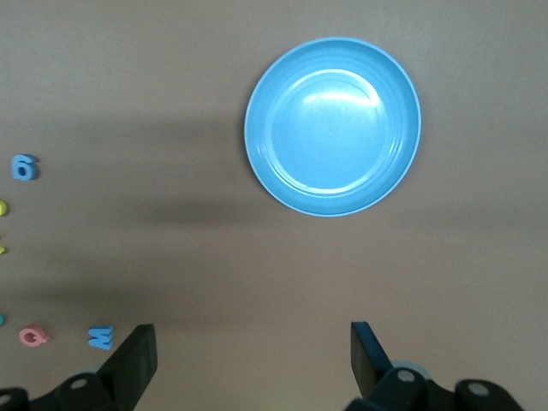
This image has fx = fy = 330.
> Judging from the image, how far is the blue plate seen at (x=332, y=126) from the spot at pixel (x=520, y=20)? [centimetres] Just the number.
22
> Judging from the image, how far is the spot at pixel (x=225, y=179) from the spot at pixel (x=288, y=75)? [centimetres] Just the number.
14
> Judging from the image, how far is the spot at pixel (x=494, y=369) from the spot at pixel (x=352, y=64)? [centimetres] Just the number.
50
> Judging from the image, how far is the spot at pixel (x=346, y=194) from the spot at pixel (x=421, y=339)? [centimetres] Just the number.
26
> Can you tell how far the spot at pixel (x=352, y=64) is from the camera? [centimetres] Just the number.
36
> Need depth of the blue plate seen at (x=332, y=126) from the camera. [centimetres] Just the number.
39
